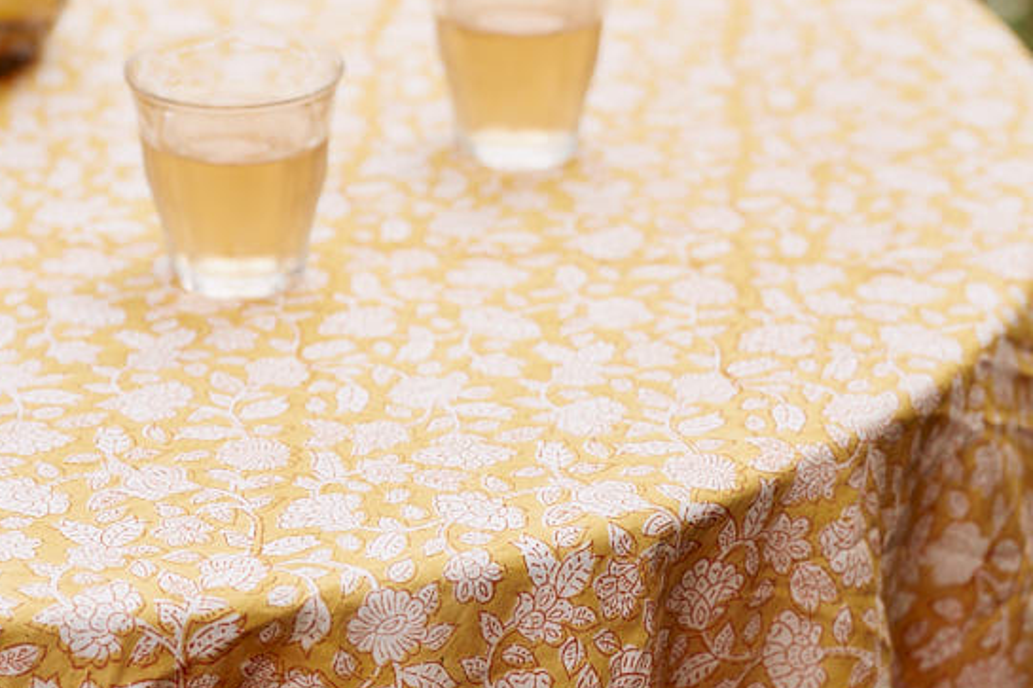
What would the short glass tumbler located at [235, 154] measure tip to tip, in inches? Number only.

4

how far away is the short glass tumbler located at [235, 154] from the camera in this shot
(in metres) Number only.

1.18

